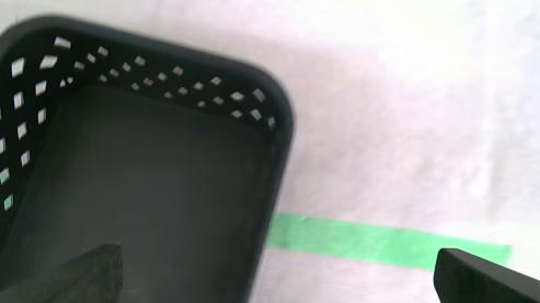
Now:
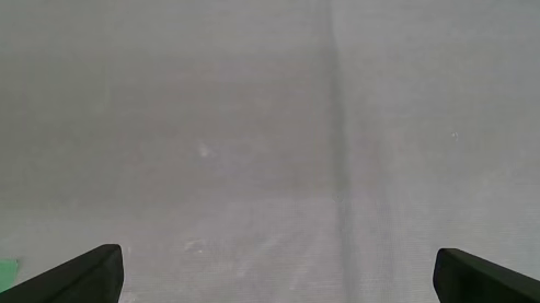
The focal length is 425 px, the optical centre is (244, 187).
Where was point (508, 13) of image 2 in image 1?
out of view
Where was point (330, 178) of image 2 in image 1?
out of view
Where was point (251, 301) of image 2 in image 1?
out of view
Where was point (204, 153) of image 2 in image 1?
out of view
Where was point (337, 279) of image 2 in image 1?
out of view
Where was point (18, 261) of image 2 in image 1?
[510, 248]
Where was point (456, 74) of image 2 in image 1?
out of view
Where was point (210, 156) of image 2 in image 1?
out of view
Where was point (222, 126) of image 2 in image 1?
out of view
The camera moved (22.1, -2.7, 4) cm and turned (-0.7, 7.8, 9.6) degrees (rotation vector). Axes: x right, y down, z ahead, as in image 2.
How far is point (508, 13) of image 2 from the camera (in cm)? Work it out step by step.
Match in image 1: out of view, so can't triangulate
Estimated depth ≈ 24.6 cm
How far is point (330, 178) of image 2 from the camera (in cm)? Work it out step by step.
Match in image 1: out of view, so can't triangulate
Estimated depth ≈ 22.0 cm
